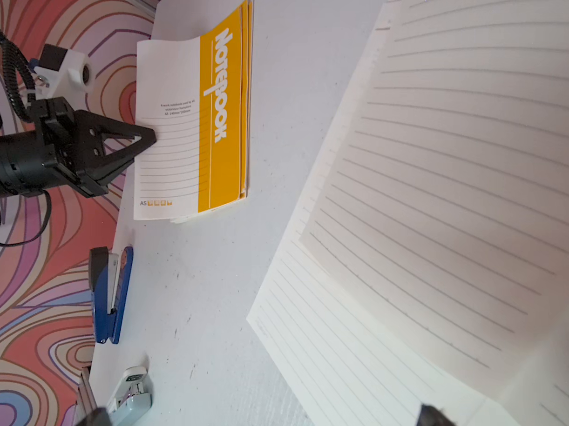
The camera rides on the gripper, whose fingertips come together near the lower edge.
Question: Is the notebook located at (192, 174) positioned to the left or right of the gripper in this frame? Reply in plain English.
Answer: Left, I think.

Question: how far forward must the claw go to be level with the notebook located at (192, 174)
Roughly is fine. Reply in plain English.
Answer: Around 0.29 meters forward.

